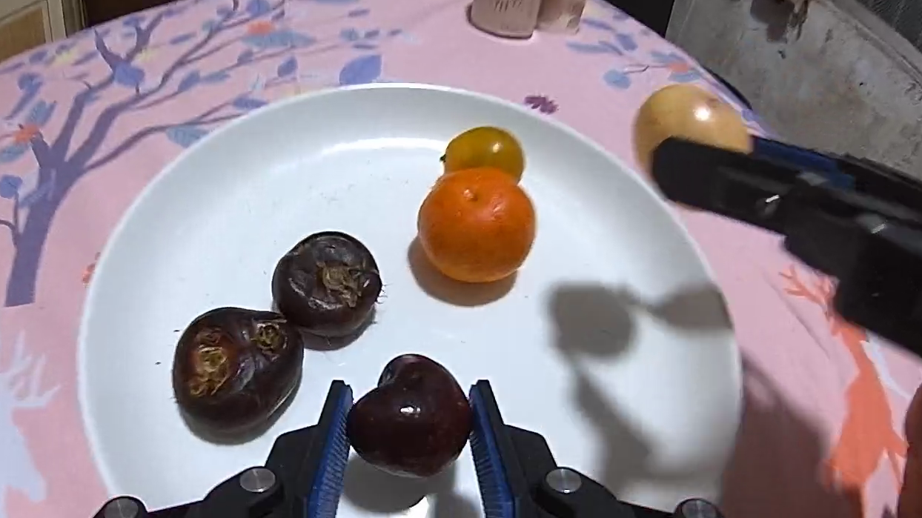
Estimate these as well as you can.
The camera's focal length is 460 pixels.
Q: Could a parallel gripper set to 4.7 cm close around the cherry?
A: yes
